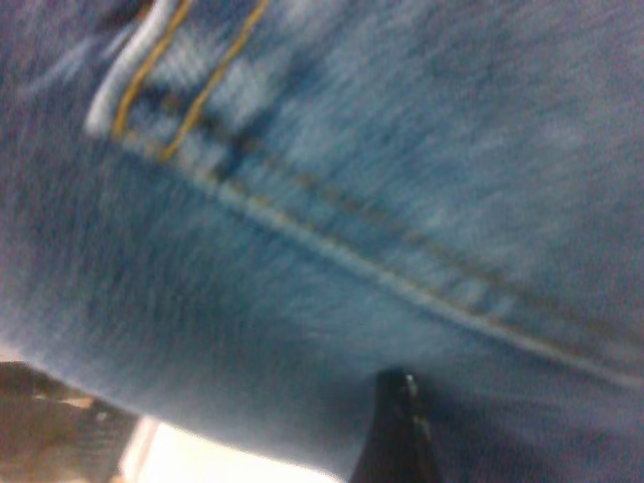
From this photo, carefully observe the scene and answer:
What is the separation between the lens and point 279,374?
12.6 cm

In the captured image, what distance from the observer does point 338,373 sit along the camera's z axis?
12.5 centimetres

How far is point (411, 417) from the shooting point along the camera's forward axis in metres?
0.102

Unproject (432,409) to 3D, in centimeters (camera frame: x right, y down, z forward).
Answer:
(2.3, 3.3, 12.5)

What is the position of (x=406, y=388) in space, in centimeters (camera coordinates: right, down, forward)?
(1.6, 2.6, 11.3)

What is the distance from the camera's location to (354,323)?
0.122 meters

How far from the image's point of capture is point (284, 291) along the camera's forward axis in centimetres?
12.0

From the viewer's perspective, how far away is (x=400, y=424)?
0.100 metres

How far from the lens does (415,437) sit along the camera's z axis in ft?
0.316

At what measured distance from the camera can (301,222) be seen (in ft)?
0.377

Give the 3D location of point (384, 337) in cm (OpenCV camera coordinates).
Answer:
(1.3, 1.8, 12.2)

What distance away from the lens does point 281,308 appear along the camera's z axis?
0.122 m
